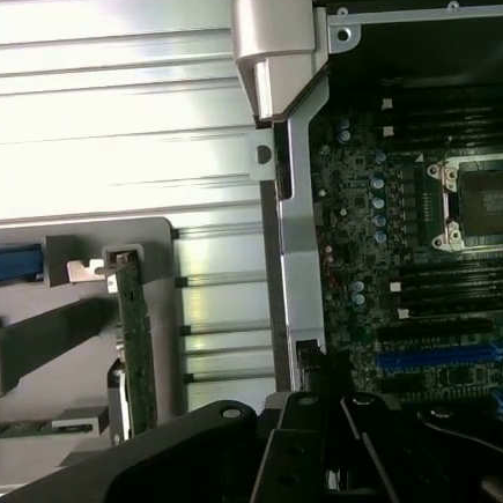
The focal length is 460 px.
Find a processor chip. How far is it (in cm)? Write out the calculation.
Position in the image: (495, 197)
Edge pixels: (493, 170), (498, 234)
Apparent size = √((498 - 493)² + (234 - 170)²) = 64 px
Physical size ≈ 4.9 cm
Distance from the camera = focal length · physical size / apparent size = 460 · 4.9 / 64 = 35.2 cm
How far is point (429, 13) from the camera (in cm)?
20.2
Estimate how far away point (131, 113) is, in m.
0.365
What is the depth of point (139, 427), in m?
0.300
